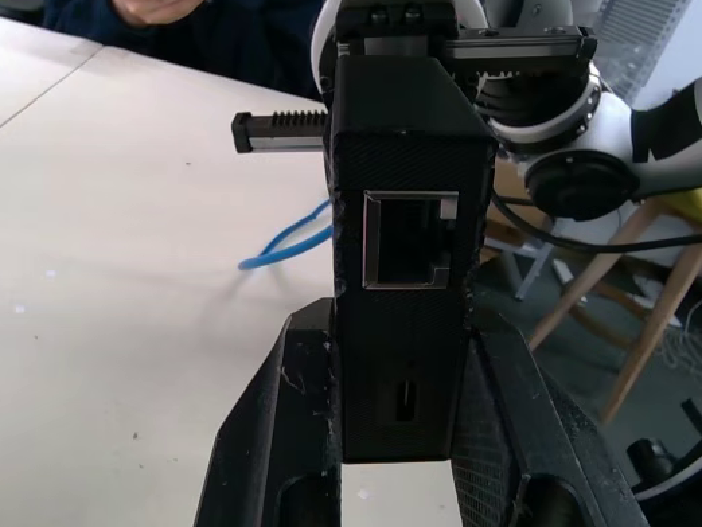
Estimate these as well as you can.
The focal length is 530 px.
Q: From this vantage point, how far off is point [3, 3]? In centimetres, please.
A: 75.5 cm
Q: Depth to point [509, 151], please. In centimetres, please.
A: 31.9 cm
Q: Which is more close to camera, point [444, 381] or point [548, 128]?
A: point [444, 381]
